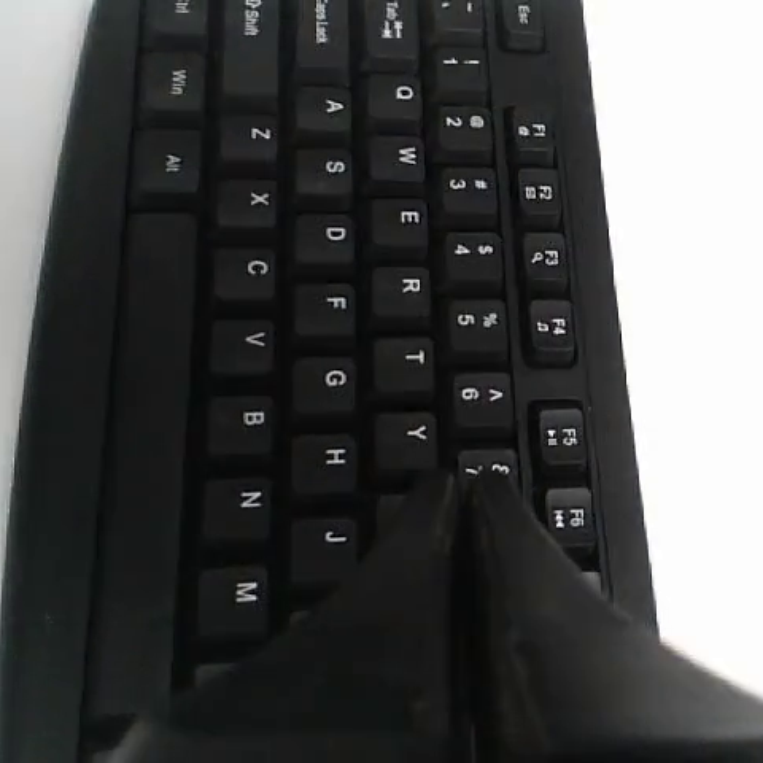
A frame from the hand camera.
For a straight-on approach to the keyboard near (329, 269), shift the end effector 32 millimeters to the left and 24 millimeters up.
To line up with the space bar, the gripper must shift left.
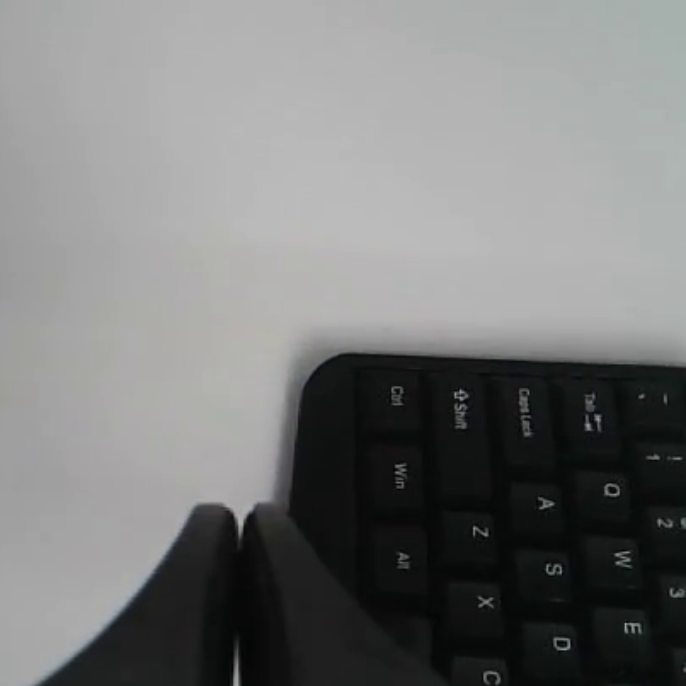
To line up with the keyboard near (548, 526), the gripper must shift right.
